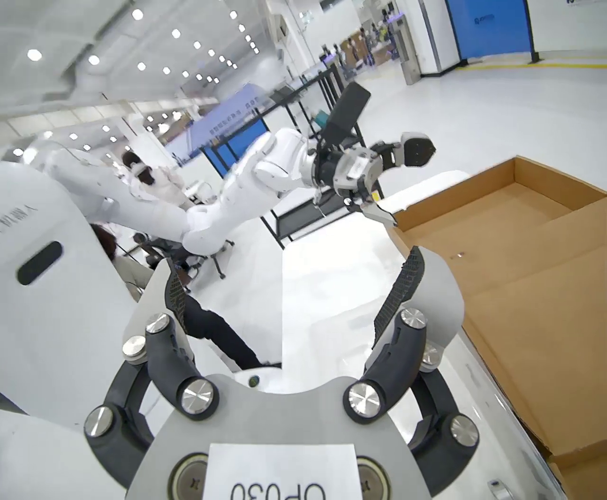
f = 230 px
Query: how about the surface at [418, 124], is it farther than 1 m from the camera
Result: Yes
Query: How do the surface at [457, 34] and the surface at [446, 273] compare, which is closer to the camera?
Result: The surface at [446, 273]
Query: From this vantage point, how far off is the surface at [280, 155] in m?
Result: 0.40 m
Query: Distance of the surface at [98, 85] from camera < 2 m?
Result: No
Query: Give the 3D distance separating the surface at [446, 273] and the surface at [98, 85]. Give it in m.
Result: 6.24 m
Query: If you measured straight from the surface at [452, 31] to the surface at [457, 34] with a ruler, what would you get in m?
Result: 0.32 m
Query: Give me the range from the camera to the surface at [134, 74]. Give it in m.
Result: 4.27 m
Query: Can you tell how far the surface at [452, 31] is from the camera in m?
Result: 2.97 m
